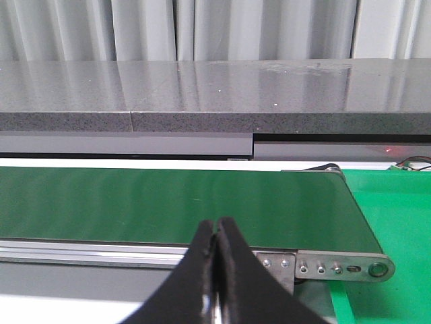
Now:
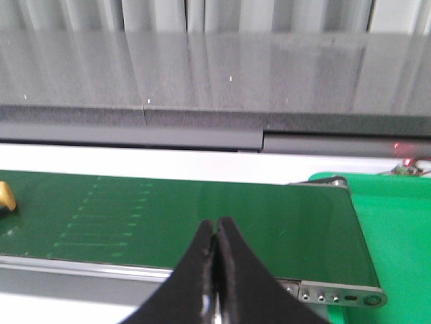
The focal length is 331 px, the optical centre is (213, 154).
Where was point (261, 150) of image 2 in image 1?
[251, 158]
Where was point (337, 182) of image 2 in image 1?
[330, 168]
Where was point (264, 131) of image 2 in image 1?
[254, 134]
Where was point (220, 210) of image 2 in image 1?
[208, 194]
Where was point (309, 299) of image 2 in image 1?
[307, 271]
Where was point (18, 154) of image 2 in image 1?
out of view
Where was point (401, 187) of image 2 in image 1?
[398, 180]
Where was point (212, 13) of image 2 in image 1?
[201, 43]
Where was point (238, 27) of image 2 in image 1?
[227, 56]
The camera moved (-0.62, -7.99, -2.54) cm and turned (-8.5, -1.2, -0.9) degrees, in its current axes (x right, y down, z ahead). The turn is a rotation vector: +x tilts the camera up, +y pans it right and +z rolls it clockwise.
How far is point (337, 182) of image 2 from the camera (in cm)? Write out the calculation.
In image 1: (330, 168)
Lens distortion: small
With the camera's turn undone = (330, 168) rotated by (8.5, 1.2, 0.9) degrees = (339, 121)
Disparity in y = 121 - 182 = -61 px
Pixels from centre = 121 - 154 = -33 px
Depth = (focal length * move down - pixels from centre * move ahead) / disparity = (331 * (-7.99) - (-33) * (-2.54)) / (-61) = (-2644.69 - 83.82) / (-61) = -2728.51 / (-61) = 44.7 cm
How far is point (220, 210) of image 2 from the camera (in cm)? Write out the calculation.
In image 1: (208, 194)
Lens distortion: small
With the camera's turn undone = (208, 194) rotated by (8.5, 1.2, 0.9) degrees = (215, 145)
Disparity in y = 145 - 210 = -65 px
Pixels from centre = 145 - 154 = -9 px
Depth = (focal length * move down - pixels from centre * move ahead) / disparity = (331 * (-7.99) - (-9) * (-2.54)) / (-65) = (-2644.69 - 22.86) / (-65) = -2667.55 / (-65) = 41.0 cm
